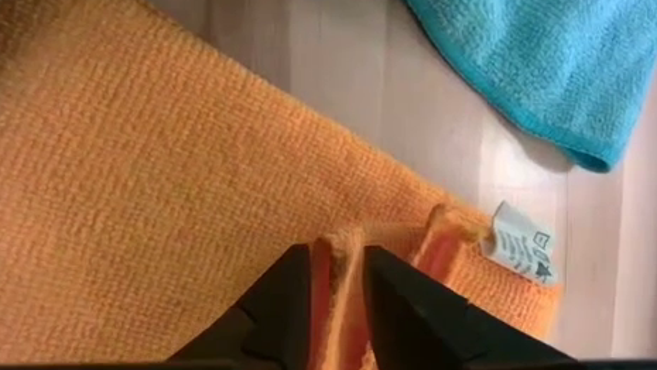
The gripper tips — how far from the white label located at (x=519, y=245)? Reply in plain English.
The gap from the gripper tips to the white label located at (x=519, y=245) is around 6.0 cm.

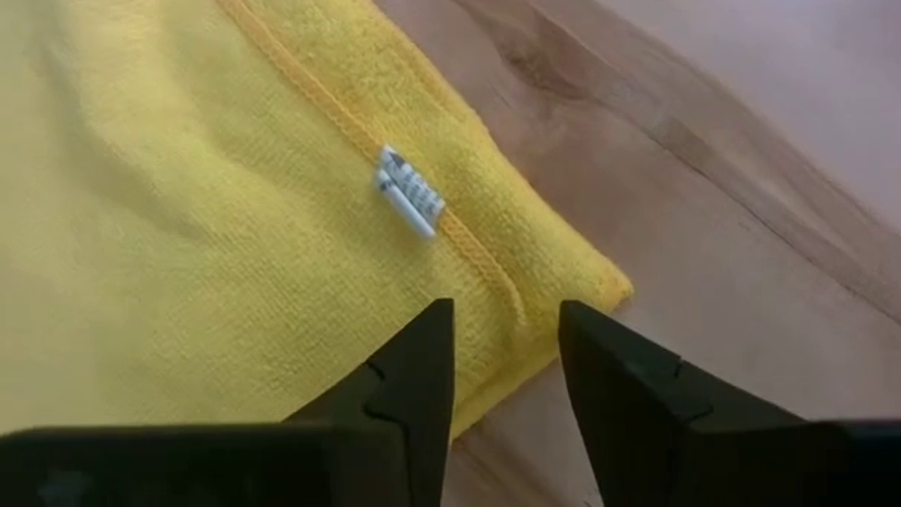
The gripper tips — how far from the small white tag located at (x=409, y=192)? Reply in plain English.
The gap from the gripper tips to the small white tag located at (x=409, y=192) is around 4.0 cm.

